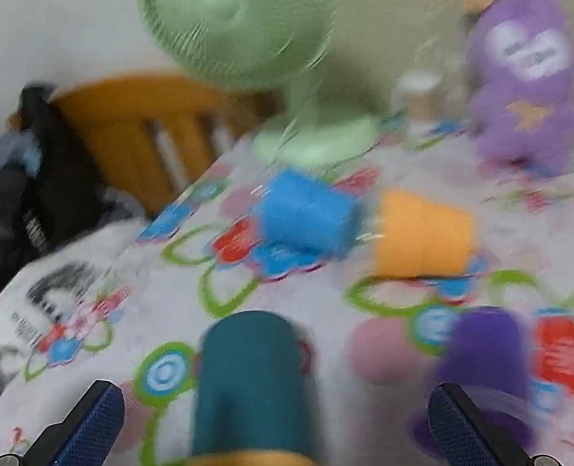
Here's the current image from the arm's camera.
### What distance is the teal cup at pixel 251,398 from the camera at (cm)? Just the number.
17.3

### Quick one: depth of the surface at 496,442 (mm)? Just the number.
69

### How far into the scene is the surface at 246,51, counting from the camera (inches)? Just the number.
13.4

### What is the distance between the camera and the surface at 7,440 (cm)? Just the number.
22.0

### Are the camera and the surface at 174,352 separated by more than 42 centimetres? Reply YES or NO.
NO

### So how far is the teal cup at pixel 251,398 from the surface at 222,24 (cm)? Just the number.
32.0

